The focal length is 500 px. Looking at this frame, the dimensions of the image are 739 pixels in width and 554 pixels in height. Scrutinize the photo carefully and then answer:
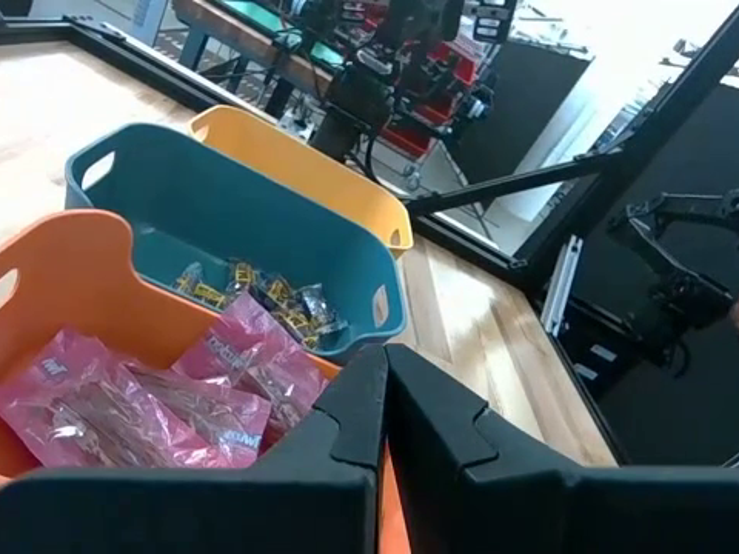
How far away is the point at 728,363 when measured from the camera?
0.75 metres

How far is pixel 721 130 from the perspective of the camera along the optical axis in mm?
2423

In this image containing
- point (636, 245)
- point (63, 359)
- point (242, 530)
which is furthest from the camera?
point (636, 245)

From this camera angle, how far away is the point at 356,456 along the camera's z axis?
6.0 cm

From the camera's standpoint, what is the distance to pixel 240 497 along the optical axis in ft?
0.11

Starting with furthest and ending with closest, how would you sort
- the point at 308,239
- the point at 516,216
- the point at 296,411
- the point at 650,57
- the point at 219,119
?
the point at 516,216 > the point at 650,57 > the point at 219,119 > the point at 308,239 > the point at 296,411

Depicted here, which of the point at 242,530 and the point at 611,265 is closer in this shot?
the point at 242,530

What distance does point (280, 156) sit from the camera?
491mm

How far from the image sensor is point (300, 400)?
0.851 feet

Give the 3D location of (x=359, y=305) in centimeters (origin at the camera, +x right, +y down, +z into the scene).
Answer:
(-0.8, 2.2, 38.0)

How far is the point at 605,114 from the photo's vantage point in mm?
3837

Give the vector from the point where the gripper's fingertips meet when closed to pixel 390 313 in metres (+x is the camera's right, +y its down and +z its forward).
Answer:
(0.009, 0.004, 0.218)

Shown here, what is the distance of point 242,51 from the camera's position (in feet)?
5.44

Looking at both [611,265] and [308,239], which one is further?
[611,265]

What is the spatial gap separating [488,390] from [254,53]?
1.55 metres

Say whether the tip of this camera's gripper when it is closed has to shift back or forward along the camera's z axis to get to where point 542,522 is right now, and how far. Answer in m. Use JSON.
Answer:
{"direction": "back", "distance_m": 0.068}

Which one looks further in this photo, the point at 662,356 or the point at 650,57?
the point at 650,57

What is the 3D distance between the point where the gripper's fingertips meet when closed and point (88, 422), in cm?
15.2

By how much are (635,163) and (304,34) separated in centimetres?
139.8

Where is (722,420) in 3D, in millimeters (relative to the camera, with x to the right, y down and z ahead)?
(525, 215, 763)

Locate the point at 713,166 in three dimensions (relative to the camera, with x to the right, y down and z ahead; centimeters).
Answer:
(160.7, -51.5, 240.6)

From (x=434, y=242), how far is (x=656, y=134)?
32.5 cm

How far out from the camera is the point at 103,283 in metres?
0.23

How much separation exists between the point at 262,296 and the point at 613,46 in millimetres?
4231

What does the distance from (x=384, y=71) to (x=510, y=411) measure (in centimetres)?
43.8

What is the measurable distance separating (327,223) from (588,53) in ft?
13.66

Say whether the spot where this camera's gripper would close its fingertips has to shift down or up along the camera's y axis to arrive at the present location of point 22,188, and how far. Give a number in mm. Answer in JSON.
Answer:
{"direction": "up", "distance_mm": 83}
